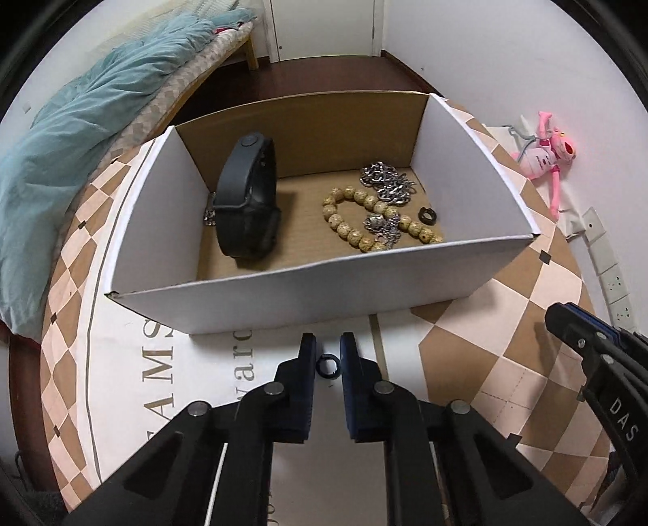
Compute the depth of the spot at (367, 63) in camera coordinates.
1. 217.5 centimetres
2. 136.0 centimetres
2
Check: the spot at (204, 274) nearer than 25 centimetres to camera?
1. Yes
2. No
1
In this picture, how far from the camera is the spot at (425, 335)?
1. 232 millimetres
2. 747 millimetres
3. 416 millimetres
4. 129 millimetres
4
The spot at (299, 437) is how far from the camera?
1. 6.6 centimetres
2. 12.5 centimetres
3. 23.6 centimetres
1
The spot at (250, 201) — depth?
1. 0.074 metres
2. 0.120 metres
2
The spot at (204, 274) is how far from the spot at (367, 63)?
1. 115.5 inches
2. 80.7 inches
2
